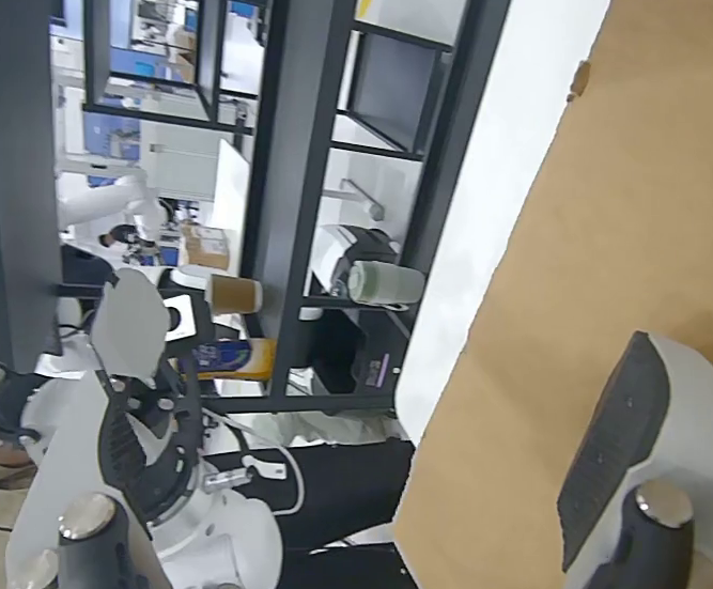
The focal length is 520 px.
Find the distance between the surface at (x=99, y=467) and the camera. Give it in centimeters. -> 9.7 cm.
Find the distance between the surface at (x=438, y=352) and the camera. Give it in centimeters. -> 52.9 cm.
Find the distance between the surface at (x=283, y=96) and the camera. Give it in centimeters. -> 74.3 cm.
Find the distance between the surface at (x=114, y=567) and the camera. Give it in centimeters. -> 7.5 cm.
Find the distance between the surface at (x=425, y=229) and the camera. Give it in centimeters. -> 112.4 cm.
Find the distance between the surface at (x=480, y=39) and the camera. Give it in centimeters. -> 94.2 cm.
